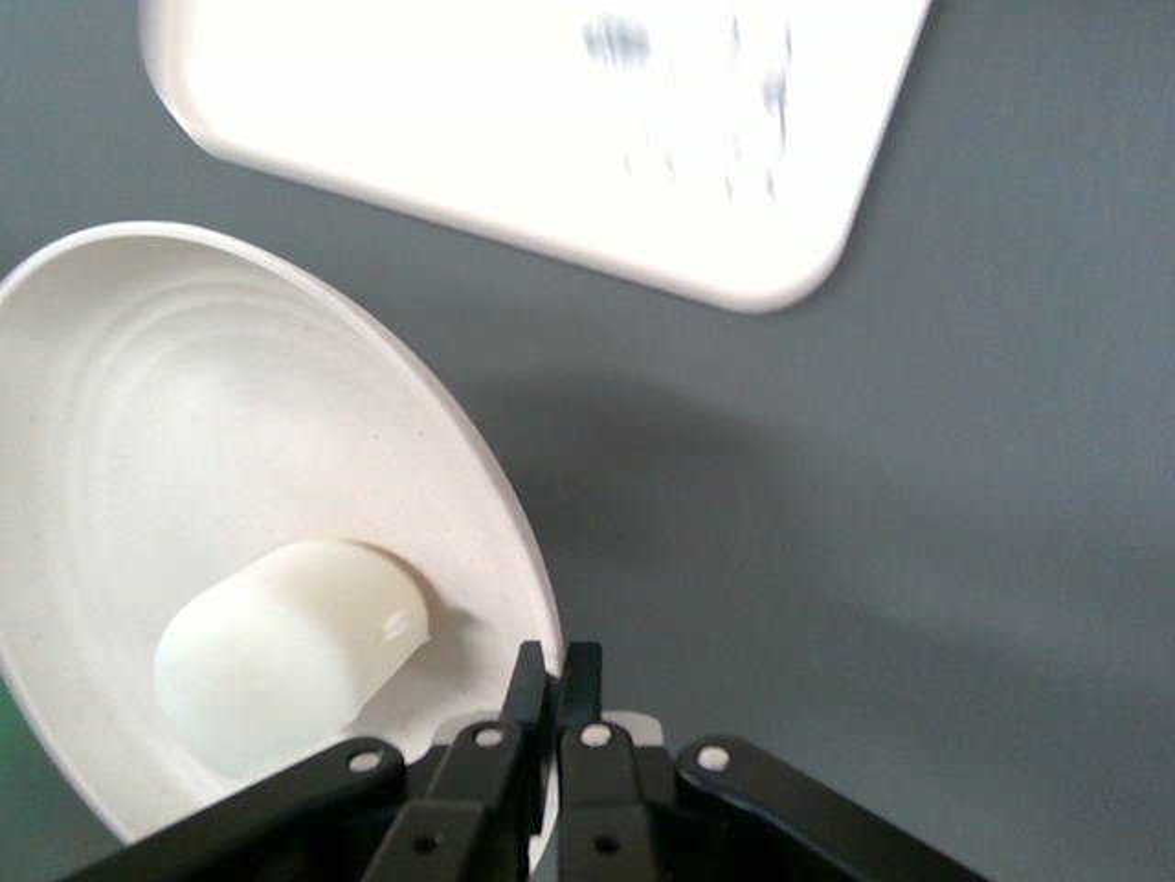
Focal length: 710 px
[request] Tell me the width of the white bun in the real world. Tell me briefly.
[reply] 1.7 inches
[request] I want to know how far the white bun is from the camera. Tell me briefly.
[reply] 6.3 inches or so.
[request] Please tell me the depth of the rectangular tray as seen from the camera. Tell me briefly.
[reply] Looks like 11.1 inches.
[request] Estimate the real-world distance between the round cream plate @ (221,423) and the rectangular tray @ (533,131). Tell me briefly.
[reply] approx 6.9 inches
